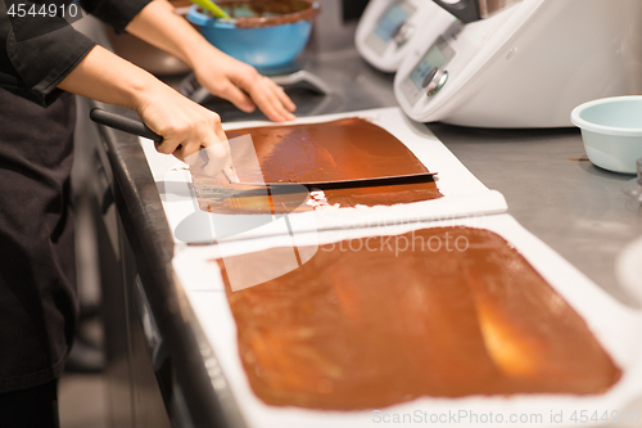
The black handle at pixel 123,124 appears at a camera distance of 108.2 cm.
